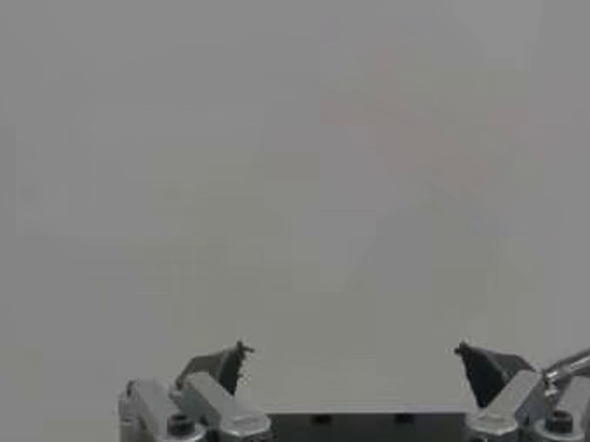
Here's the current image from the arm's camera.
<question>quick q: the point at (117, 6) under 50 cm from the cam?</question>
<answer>nope</answer>
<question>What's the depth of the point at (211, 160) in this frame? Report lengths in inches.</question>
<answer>approximately 23.9 in</answer>
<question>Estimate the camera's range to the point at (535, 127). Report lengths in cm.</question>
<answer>approximately 60.3 cm</answer>
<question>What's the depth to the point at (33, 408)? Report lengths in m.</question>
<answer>approximately 0.602 m</answer>
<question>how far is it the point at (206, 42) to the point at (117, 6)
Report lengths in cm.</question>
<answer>approximately 10.0 cm</answer>
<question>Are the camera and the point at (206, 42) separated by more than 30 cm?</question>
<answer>yep</answer>
